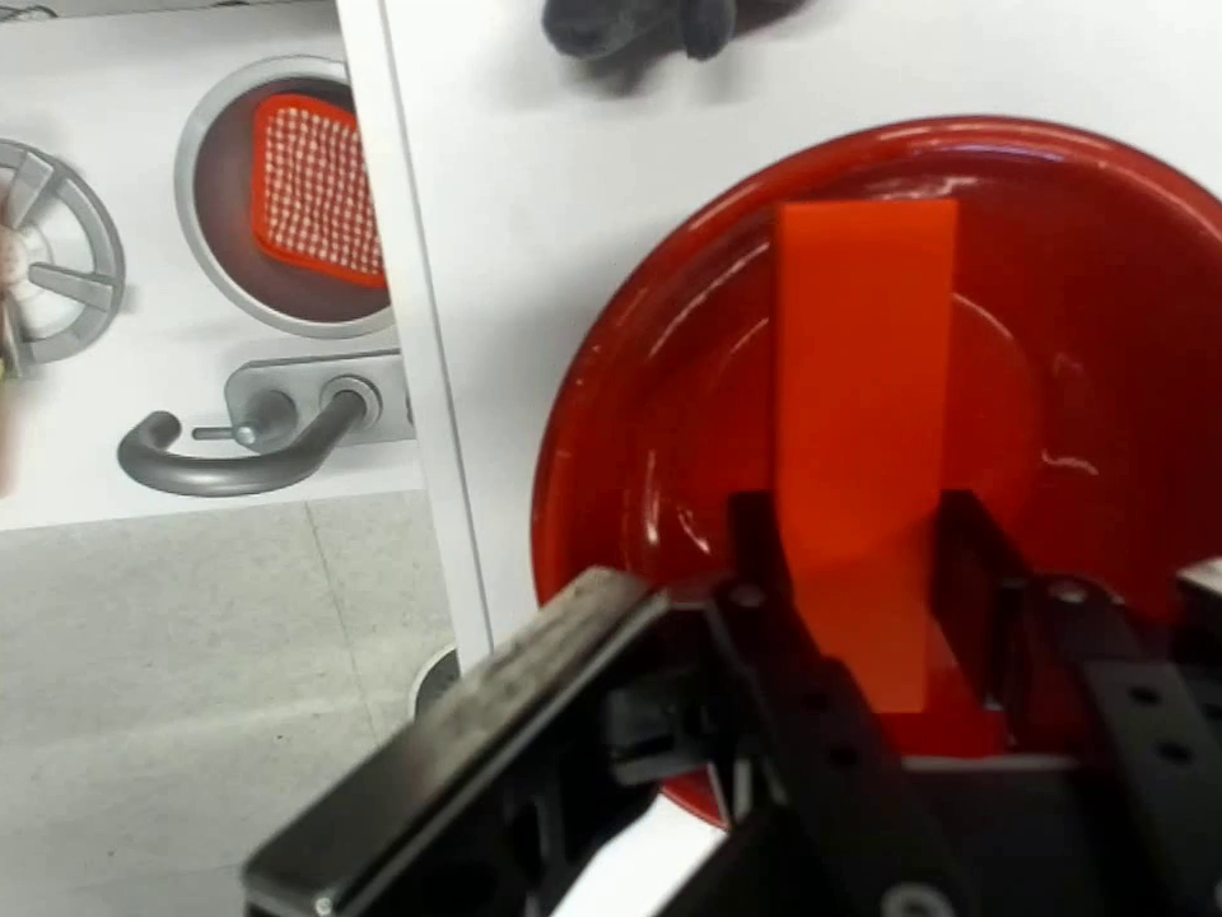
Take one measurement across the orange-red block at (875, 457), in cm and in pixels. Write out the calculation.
True size ≈ 2.9 cm
Edges: (777, 456), (945, 458)
Apparent size = √((945 - 777)² + (458 - 456)²) = 168 px
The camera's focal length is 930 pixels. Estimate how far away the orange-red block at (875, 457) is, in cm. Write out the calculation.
Depth = focal length · true size / apparent size = 930 · 2.9 / 168 = 16.1 cm
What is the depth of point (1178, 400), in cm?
19.0
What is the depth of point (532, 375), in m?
0.222
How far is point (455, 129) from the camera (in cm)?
20.2
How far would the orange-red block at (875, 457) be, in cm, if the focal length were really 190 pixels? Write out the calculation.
Depth = focal length · true size / apparent size = 190 · 2.9 / 168 = 3.3 cm
